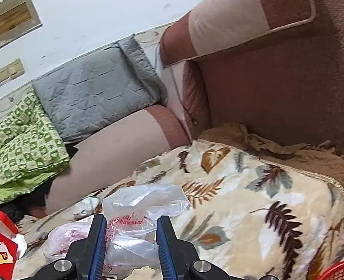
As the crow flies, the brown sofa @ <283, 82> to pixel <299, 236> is 432 millimetres.
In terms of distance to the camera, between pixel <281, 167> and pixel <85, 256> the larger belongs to pixel <281, 167>.
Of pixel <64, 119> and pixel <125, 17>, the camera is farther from pixel <125, 17>.
